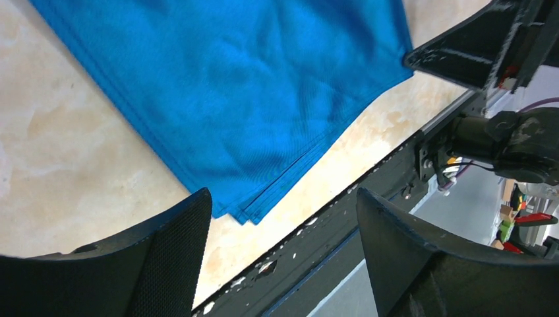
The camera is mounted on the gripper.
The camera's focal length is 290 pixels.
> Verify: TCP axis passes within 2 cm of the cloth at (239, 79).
No.
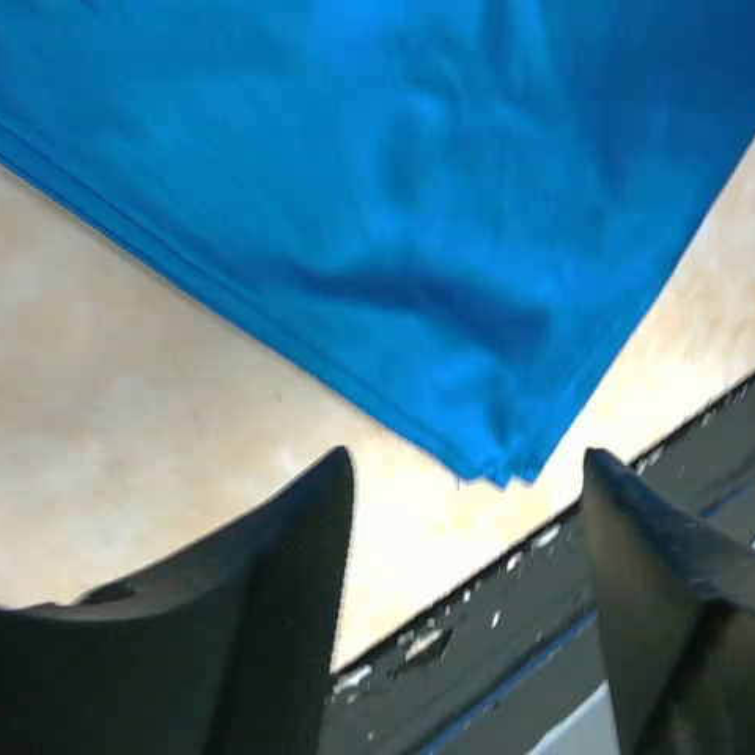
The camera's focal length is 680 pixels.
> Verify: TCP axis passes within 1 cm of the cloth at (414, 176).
No.
